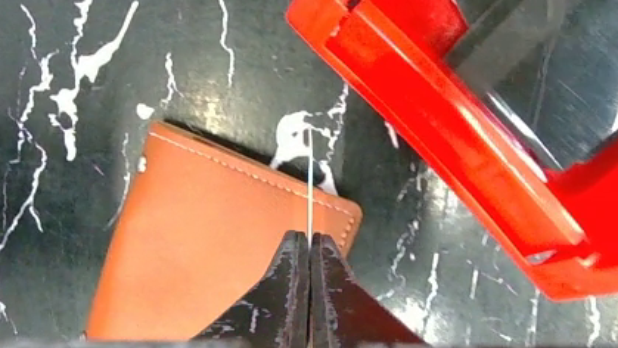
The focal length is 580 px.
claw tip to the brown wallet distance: 6.7 cm
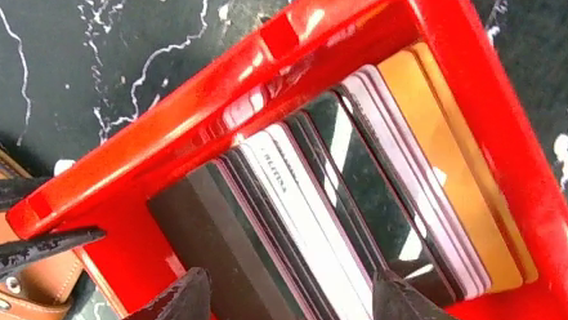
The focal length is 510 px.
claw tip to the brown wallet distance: 18.6 cm
